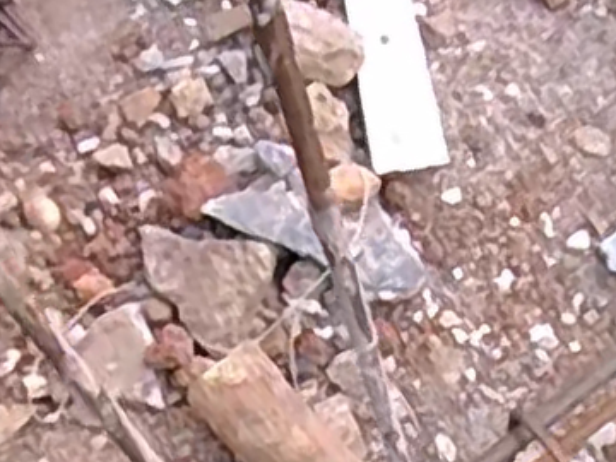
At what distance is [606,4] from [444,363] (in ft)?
1.016

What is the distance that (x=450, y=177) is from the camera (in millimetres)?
709

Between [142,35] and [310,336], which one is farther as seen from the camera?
[142,35]

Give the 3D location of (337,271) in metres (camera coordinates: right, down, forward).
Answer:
(0.010, 0.013, 0.363)

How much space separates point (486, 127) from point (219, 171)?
0.585 ft

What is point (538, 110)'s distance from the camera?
73.7 centimetres

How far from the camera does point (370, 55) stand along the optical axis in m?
0.717

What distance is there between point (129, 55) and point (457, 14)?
22.6cm

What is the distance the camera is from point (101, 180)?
28.12 inches

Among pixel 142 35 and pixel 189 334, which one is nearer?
pixel 189 334

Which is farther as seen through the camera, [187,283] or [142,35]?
[142,35]

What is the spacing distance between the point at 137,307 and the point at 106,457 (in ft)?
0.294

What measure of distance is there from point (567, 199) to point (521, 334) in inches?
3.80

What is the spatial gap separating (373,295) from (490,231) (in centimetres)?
9.4

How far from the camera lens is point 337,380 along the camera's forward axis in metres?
0.670

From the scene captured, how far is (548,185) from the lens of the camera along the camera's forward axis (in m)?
0.723

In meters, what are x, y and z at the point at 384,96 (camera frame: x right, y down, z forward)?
(0.048, -0.085, 0.708)

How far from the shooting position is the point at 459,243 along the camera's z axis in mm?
703

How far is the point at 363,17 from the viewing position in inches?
28.90

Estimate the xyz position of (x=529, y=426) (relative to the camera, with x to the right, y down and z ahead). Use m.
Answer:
(0.103, 0.091, 0.520)

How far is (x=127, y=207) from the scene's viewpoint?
706 millimetres
